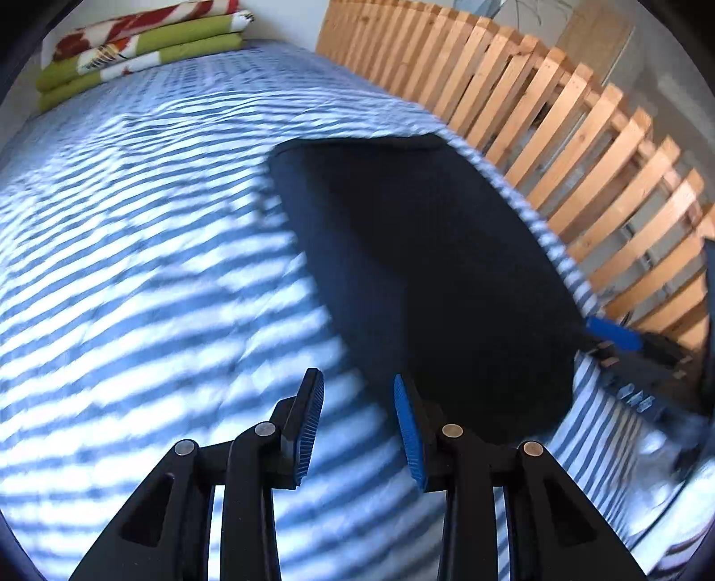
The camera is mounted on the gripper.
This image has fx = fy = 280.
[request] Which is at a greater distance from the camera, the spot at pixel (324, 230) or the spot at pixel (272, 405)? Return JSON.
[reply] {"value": "spot at pixel (324, 230)"}
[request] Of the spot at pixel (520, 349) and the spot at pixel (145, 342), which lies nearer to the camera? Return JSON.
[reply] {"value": "spot at pixel (145, 342)"}
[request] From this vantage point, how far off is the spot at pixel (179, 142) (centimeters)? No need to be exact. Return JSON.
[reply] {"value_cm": 21}
